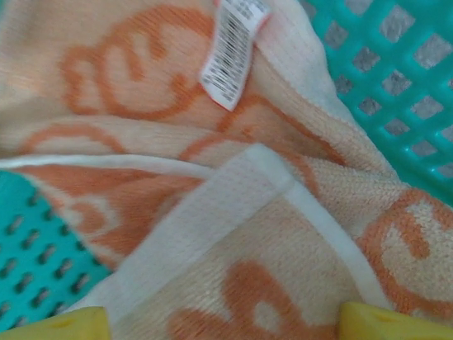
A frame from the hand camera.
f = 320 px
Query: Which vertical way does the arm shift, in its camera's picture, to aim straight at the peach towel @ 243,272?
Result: Up
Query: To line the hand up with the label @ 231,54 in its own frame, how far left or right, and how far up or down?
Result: Right 3 millimetres, up 70 millimetres
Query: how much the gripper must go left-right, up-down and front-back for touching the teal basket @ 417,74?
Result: Right 50 millimetres, up 66 millimetres, forward 18 millimetres
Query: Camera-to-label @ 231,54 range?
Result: 97 millimetres
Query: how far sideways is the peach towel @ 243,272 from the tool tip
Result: Right 6 millimetres
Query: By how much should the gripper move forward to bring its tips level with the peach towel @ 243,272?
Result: 5 millimetres
